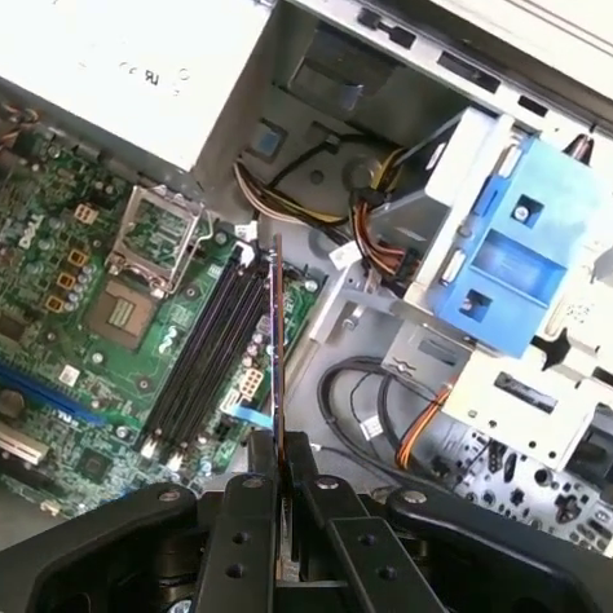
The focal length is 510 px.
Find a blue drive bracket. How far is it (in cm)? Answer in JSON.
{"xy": [528, 224], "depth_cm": 20.9}
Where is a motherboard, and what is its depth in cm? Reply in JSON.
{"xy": [93, 367], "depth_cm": 36.8}
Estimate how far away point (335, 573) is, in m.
0.087
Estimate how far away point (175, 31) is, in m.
0.212
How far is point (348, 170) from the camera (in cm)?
36.5
